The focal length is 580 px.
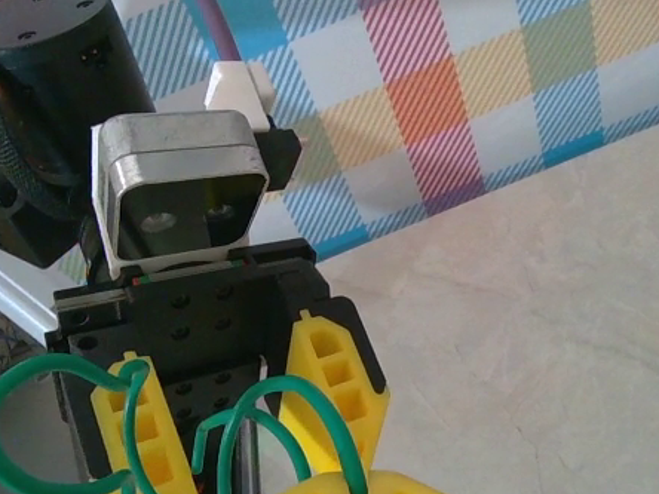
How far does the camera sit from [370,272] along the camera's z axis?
0.70m

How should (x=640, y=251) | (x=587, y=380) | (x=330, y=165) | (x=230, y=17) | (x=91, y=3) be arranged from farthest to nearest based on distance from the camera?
(x=330, y=165) → (x=230, y=17) → (x=640, y=251) → (x=587, y=380) → (x=91, y=3)

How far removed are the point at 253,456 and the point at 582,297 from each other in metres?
0.35

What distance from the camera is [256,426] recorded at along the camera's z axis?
561 mm

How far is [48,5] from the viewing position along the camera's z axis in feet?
0.75

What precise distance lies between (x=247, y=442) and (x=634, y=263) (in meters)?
0.41

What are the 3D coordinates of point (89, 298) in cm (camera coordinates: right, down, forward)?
(-8.2, 1.8, 20.2)

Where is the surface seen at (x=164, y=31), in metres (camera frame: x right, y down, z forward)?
(-0.179, -0.232, 0.652)

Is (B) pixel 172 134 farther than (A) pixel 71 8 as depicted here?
No

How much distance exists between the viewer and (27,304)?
1.509 feet

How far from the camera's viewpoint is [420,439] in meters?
0.49

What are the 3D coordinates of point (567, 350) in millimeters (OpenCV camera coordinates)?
(211, 92, 503)

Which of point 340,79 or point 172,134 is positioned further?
point 340,79

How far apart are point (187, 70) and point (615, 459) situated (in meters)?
0.58

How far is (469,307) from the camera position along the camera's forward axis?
1.935 feet

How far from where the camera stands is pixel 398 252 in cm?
71.1

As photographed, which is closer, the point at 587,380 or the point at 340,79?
the point at 587,380

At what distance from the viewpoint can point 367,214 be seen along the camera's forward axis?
2.644 ft

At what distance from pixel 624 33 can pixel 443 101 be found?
0.780 feet

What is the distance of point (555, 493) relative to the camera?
40.6 centimetres

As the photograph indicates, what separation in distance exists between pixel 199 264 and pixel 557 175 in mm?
610

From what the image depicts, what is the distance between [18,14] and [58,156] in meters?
0.05

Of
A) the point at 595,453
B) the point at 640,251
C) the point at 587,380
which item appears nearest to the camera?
the point at 595,453
